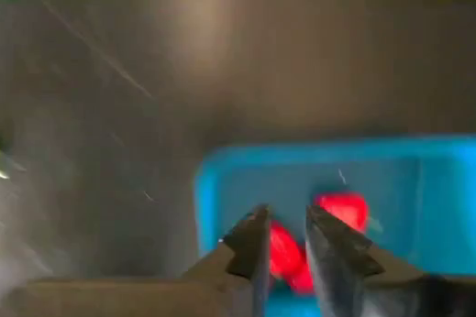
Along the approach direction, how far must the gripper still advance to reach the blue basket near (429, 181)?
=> 119 mm
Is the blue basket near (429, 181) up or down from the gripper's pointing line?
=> down
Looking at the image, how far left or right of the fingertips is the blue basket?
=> 121 mm to the right
